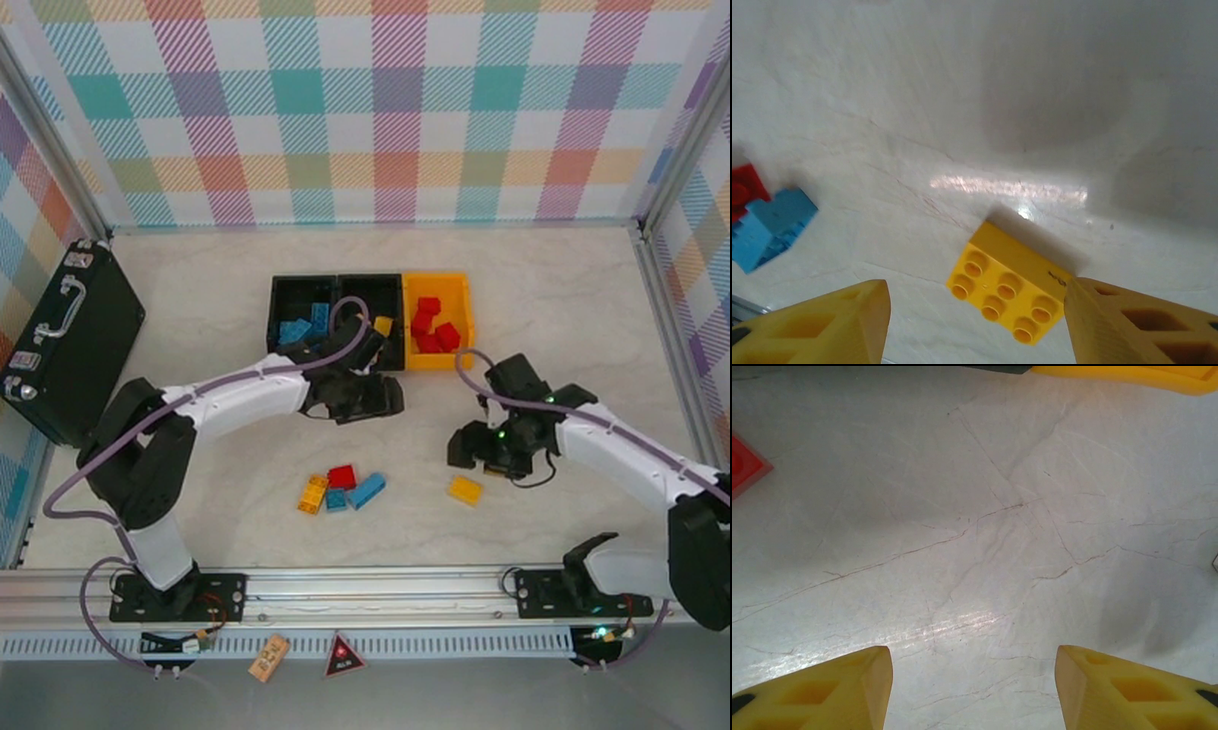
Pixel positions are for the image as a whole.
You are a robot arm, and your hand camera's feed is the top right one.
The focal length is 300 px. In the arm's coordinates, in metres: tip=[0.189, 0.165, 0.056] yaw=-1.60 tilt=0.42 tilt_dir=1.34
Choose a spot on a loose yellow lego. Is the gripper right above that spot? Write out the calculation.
Loose yellow lego: at (1008, 291)
Going straight down, the gripper lands at: (1017, 226)
Error right in the image ≈ 0.002 m
Error up in the image ≈ -0.022 m
Image right, in the arm's axes = (cos(yaw), sin(yaw)) = (cos(-1.60), sin(-1.60)) = (-0.029, -1.000)
Image up, in the arm's axes = (-sin(yaw), cos(yaw)) = (1.000, -0.029)
Move = error right × image right + error up × image up = 0.002 × (-0.029, -1.000) + (-0.022) × (1.000, -0.029) = (-0.022, -0.001) m
New position = tip + move = (0.189, 0.165) + (-0.022, -0.001) = (0.167, 0.164) m
Distance to move = √((-0.022)² + (-0.001)²) = 0.022 m
Lined up (within 0.02 m)? 0.022 ≥ 0.02, so no
